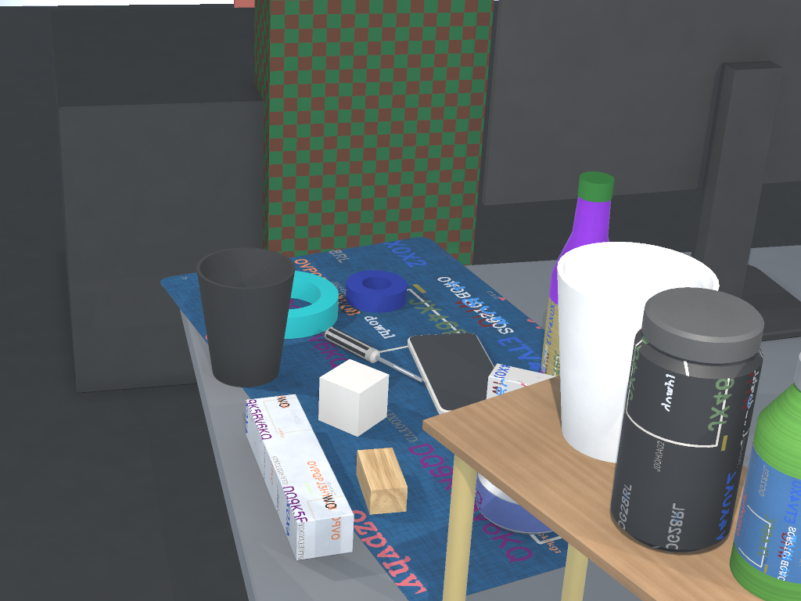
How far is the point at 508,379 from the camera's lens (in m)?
1.16

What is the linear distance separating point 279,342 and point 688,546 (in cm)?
65.1

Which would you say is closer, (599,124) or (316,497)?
(316,497)

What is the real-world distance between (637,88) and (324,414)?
0.45m

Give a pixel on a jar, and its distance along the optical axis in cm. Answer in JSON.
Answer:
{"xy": [687, 418], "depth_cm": 64.8}

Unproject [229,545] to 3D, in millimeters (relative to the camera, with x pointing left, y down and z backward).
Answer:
(294, 421, -2318)

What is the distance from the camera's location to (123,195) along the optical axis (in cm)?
257.9

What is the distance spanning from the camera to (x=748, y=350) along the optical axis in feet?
2.10

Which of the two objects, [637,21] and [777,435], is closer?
[777,435]

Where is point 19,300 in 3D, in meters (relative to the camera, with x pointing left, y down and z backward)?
(0.876, -0.001, -3.105)

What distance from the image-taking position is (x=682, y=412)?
64.8cm

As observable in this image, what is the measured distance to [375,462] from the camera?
3.704 feet

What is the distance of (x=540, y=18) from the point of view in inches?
49.67

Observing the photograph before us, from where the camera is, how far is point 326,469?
109.3 centimetres

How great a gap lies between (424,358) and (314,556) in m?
0.33

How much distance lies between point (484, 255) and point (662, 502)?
280.3 cm

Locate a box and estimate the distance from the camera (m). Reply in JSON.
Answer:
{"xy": [299, 478], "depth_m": 1.079}

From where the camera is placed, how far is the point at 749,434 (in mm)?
1247

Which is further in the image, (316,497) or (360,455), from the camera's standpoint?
(360,455)
